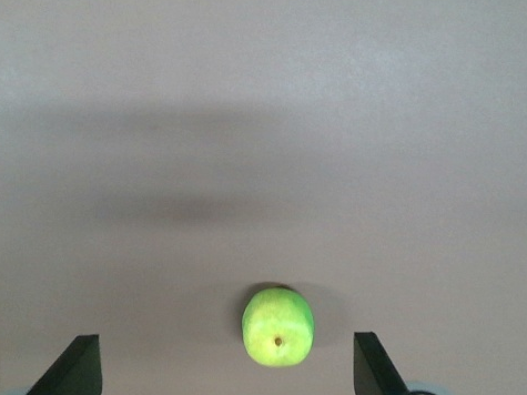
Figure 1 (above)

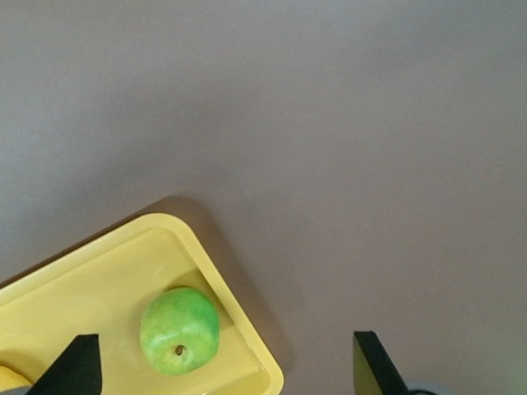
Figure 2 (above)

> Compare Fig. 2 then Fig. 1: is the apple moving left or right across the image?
right
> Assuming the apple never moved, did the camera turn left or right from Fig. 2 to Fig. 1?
left
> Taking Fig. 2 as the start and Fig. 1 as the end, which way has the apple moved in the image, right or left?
right
